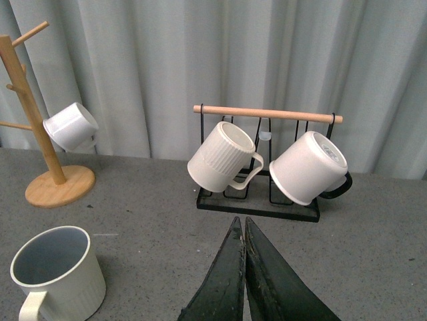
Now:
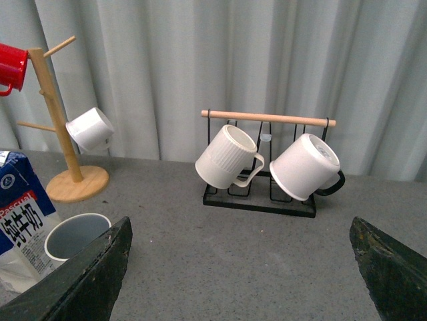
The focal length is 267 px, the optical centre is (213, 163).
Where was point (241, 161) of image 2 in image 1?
[238, 162]
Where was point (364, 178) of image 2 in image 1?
[369, 177]
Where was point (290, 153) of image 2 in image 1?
[292, 153]
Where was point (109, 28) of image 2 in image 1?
[88, 13]
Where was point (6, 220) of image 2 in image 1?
out of view
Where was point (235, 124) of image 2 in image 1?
[231, 120]
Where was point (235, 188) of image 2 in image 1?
[232, 191]
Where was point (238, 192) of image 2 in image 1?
[235, 195]
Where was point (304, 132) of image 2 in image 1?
[307, 128]
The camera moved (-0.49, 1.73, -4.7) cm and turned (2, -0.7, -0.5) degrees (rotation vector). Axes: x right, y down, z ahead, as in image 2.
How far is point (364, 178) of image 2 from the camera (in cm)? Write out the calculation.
Same point in image 1: (369, 177)
Lens distortion: small
With the camera's turn undone = (369, 177) rotated by (-2, 0.7, 0.5) degrees = (374, 188)
Shift in x = 374 - 364 = 10 px
Pixels from centre = 374 - 213 = 161 px
Depth = (focal length · move right - pixels from centre · move ahead) / shift = (267 · (-0.49) - 161 · (-4.7)) / 10 = (-130.83 - (-756.7)) / 10 = 625.87 / 10 = 62.6 cm
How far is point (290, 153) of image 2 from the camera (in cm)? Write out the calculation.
Same point in image 1: (292, 153)
Lens distortion: small
With the camera's turn undone = (292, 153) rotated by (-2, 0.7, 0.5) degrees = (296, 163)
Shift in y = 163 - 153 = 10 px
Pixels from centre = 163 - 163 = 0 px
Depth = (focal length · move down - pixels from centre · move ahead) / shift = (267 · 1.73 - 0 · (-4.7)) / 10 = (461.91 - 0) / 10 = 461.91 / 10 = 46.2 cm
